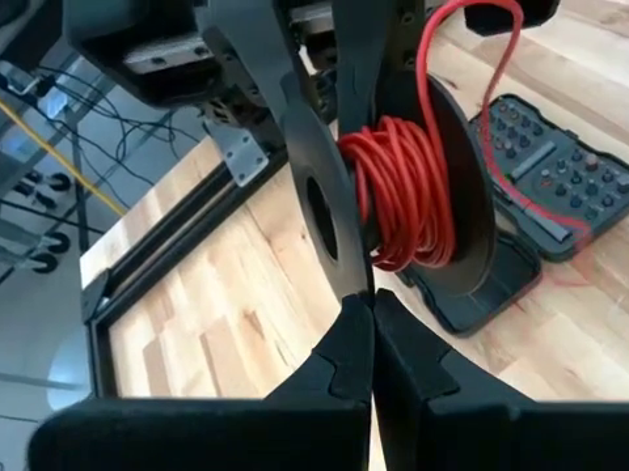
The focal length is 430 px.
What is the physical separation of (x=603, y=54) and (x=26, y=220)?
9.302ft

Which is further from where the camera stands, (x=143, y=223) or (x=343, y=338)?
(x=143, y=223)

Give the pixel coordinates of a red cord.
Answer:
[404,190]

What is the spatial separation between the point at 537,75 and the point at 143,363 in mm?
547

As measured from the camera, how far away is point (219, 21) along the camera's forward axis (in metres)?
0.15

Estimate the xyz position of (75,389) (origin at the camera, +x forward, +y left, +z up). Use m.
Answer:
(1.743, 0.965, -0.624)

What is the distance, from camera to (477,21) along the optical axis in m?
0.17

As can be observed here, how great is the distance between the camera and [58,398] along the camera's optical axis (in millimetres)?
1778

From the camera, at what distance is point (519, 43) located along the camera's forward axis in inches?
16.87

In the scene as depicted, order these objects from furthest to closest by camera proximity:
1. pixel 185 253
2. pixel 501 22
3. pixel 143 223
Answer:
pixel 143 223
pixel 185 253
pixel 501 22

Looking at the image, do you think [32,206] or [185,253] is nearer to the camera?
[185,253]

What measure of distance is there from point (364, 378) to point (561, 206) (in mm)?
321

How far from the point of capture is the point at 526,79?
407 millimetres

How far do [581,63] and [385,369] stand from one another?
427mm

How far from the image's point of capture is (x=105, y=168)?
2437 mm

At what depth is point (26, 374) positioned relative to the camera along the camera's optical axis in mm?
2008

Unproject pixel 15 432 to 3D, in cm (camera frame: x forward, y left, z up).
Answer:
(187.7, 129.7, -85.7)

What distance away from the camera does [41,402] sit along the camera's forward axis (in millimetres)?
1876

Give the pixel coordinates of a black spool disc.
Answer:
[340,262]
